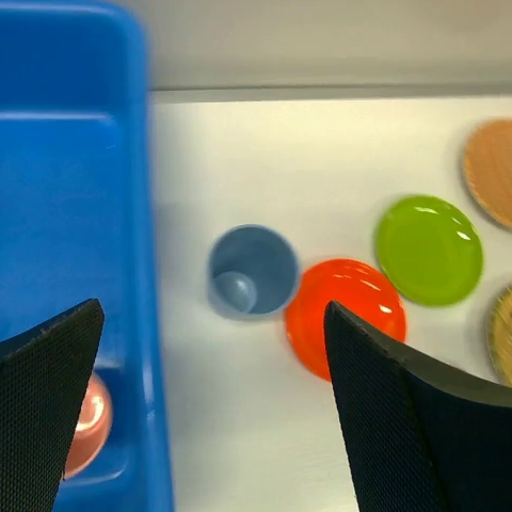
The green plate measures 148 mm across.
